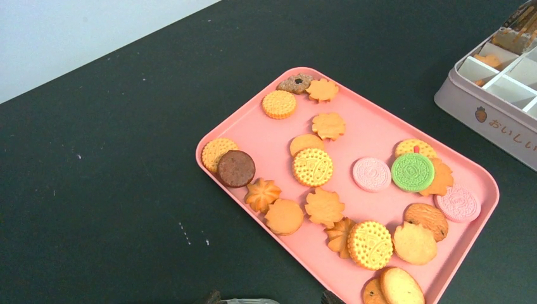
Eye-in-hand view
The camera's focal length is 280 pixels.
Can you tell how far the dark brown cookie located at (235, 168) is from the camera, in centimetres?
31.8 cm
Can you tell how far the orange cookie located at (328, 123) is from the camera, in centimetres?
35.4 cm
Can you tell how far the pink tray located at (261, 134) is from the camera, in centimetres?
36.7 cm
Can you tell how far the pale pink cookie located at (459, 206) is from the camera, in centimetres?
29.3 cm
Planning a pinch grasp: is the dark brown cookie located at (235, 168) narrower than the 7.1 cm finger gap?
yes
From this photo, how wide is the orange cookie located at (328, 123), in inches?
1.6 in
